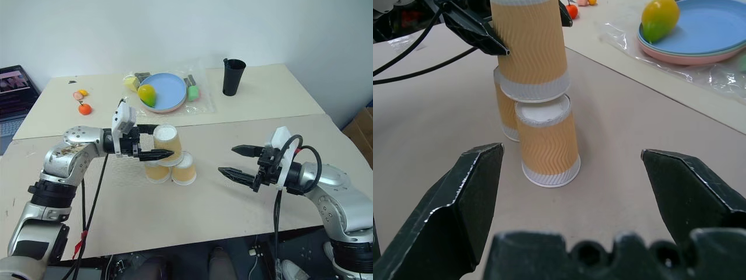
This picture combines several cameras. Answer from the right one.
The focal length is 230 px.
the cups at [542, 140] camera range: 22 cm
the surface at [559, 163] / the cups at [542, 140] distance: 4 cm
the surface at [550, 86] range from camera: 20 cm
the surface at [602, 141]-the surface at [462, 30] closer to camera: the surface at [462, 30]
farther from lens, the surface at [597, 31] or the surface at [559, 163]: the surface at [597, 31]
